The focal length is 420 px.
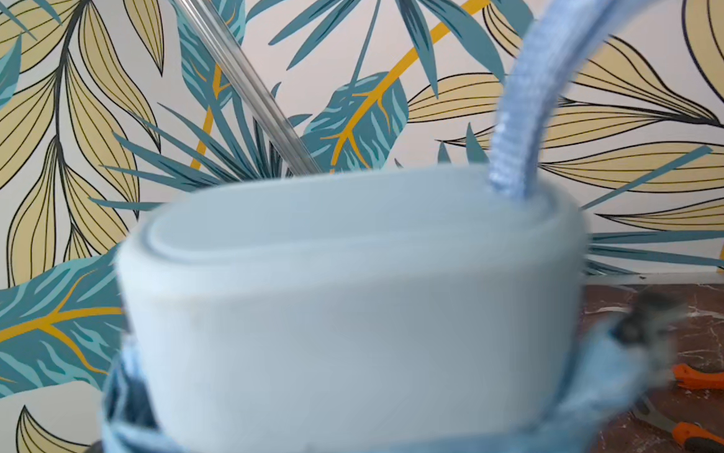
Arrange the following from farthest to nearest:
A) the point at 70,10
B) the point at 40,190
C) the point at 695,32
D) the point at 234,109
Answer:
the point at 234,109 → the point at 70,10 → the point at 40,190 → the point at 695,32

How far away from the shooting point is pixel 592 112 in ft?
1.677

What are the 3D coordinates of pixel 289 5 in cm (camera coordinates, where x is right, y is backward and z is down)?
(-10.6, -58.5, -29.3)

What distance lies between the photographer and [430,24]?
20.56 inches

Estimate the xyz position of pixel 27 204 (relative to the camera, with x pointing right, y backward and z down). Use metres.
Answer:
(-0.407, -0.452, -0.025)

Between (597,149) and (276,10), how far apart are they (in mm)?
452

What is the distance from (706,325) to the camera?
1.646 ft

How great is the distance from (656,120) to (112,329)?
0.675m

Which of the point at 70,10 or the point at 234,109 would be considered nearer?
the point at 70,10

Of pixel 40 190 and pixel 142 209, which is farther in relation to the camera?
pixel 142 209

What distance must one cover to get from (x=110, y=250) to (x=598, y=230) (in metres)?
0.646

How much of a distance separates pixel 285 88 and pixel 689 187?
0.539 meters

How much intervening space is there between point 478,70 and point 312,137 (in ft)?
0.988

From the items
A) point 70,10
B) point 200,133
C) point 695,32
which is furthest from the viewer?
point 200,133

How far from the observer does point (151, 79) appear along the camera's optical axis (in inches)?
22.95

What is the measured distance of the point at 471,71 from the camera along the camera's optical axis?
539 millimetres

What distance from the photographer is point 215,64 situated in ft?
2.193

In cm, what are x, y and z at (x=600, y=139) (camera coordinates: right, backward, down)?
(26.6, -52.5, -9.3)

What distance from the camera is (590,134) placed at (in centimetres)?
52.7

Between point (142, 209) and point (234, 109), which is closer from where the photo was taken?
point (142, 209)

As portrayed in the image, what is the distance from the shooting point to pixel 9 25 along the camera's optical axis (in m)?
0.453

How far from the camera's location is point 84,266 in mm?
494

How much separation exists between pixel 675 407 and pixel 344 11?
1.791 feet
